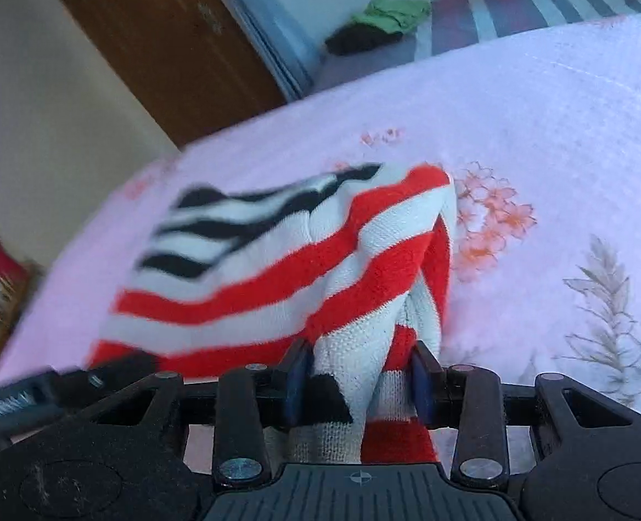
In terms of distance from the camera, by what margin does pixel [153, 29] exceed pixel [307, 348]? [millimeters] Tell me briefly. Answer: Something like 1548 mm.
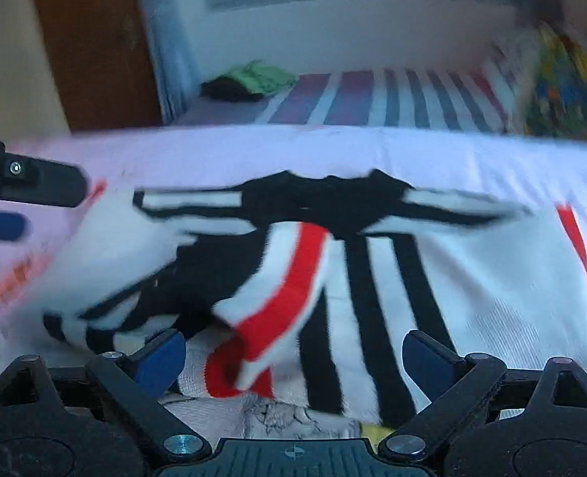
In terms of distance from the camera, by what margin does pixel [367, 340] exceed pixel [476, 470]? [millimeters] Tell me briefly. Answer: Something like 178 mm.
